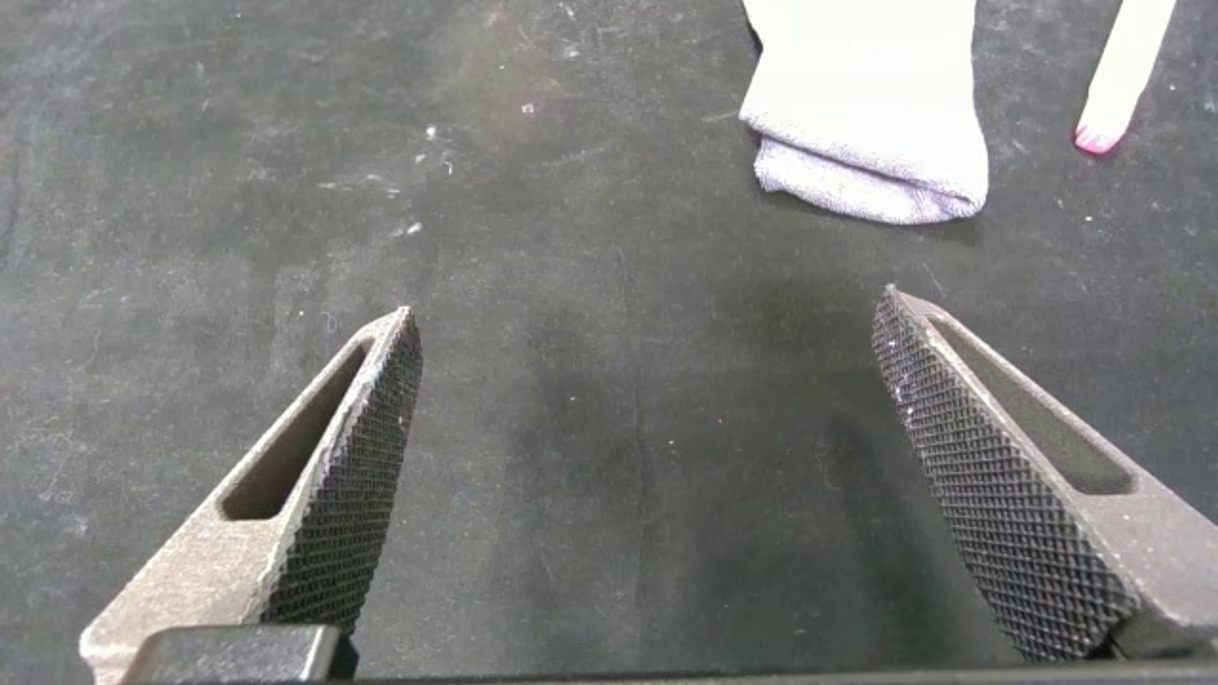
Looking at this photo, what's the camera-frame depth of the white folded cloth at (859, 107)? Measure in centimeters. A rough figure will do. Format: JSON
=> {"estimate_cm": 21}
